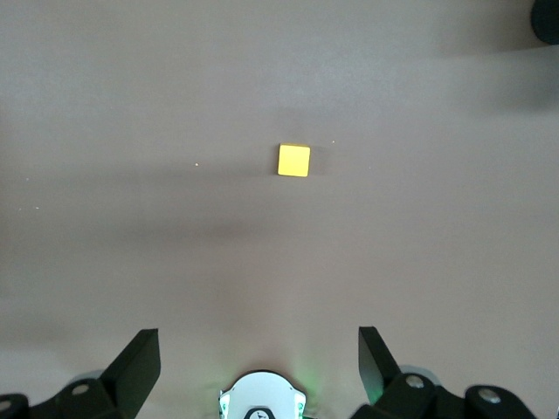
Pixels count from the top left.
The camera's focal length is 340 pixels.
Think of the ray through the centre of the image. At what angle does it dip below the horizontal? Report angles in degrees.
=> 74
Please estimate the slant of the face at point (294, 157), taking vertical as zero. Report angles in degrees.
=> 88
